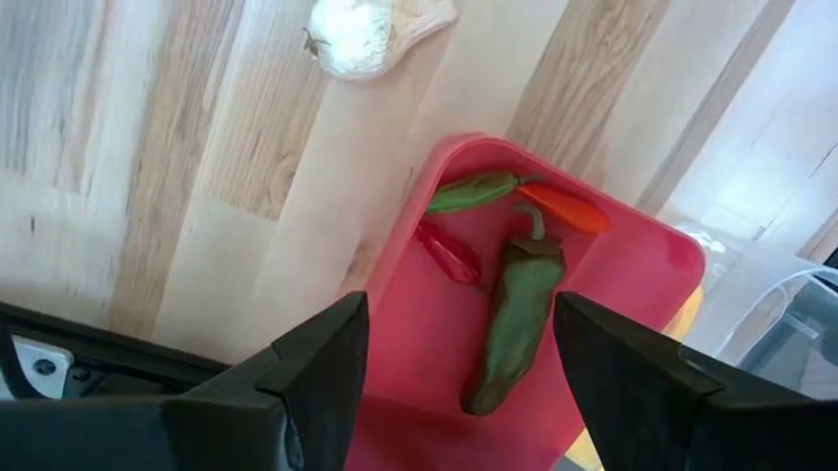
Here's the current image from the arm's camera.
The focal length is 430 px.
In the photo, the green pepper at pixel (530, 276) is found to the right of the gripper.
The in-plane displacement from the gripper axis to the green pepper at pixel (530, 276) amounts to 4.3 cm to the right and 3.4 cm down.
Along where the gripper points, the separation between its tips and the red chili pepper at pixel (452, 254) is 11.6 cm.
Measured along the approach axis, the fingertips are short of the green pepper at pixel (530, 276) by 9.5 cm.
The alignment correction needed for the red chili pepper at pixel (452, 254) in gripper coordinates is 0.5 cm to the right and 3.0 cm down.
